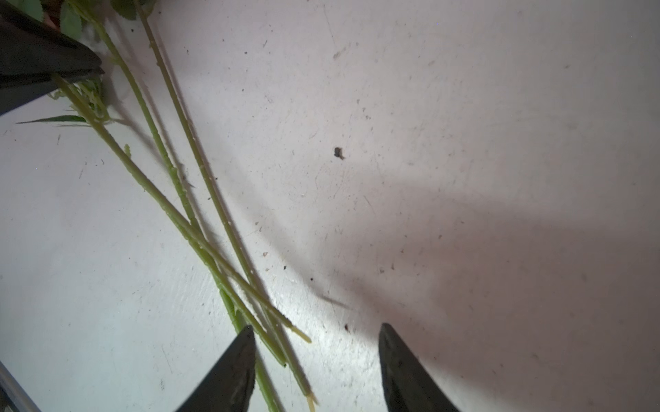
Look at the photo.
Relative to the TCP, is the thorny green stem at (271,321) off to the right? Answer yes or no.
No.
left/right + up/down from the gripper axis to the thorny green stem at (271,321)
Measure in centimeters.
Left 3.1 centimeters, then down 3.9 centimeters.
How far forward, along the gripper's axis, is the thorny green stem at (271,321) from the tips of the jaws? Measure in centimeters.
3.8 centimeters.
